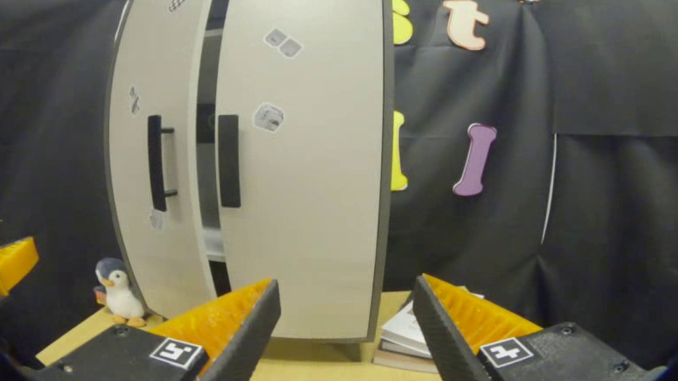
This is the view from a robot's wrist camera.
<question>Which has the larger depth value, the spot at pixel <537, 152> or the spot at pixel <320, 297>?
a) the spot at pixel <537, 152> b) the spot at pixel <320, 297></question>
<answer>a)</answer>
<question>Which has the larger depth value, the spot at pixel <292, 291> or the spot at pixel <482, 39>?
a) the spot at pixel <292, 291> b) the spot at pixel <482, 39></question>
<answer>b)</answer>
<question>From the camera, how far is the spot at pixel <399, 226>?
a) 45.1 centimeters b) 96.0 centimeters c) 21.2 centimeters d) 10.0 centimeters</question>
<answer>b)</answer>
